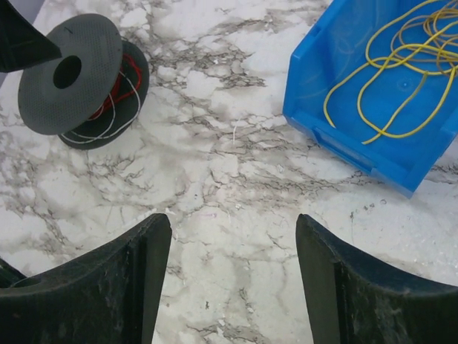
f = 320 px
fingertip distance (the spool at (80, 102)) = 39.0 centimetres
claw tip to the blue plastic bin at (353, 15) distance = 27.1 centimetres
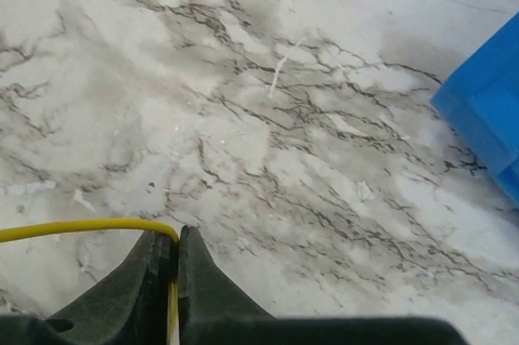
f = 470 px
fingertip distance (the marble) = 15.4 centimetres
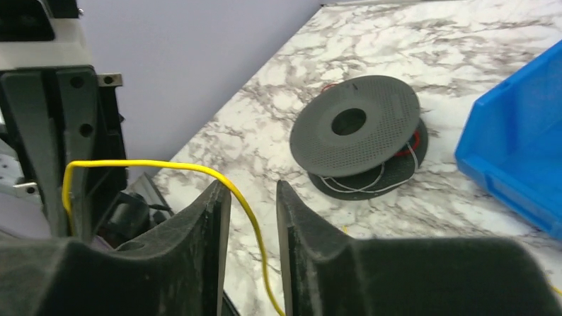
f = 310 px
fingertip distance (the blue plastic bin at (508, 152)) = 36.9 centimetres
